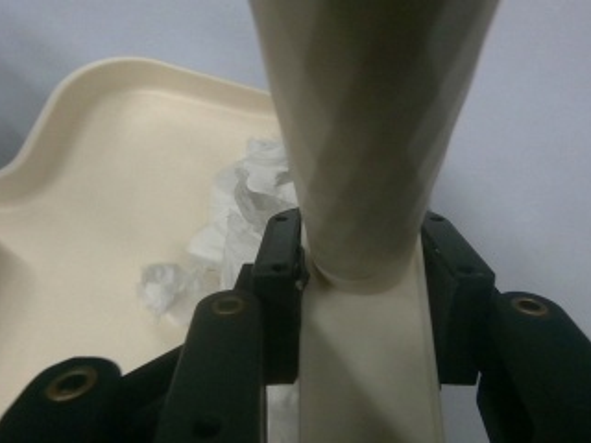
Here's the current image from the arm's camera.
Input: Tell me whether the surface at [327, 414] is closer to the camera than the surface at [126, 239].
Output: Yes
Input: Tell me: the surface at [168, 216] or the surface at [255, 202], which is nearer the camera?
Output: Between the surface at [168, 216] and the surface at [255, 202], the lens is nearest to the surface at [255, 202].
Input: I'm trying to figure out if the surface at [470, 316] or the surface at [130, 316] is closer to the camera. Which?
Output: Depth-wise, of the surface at [470, 316] and the surface at [130, 316], the nearer is the surface at [470, 316].
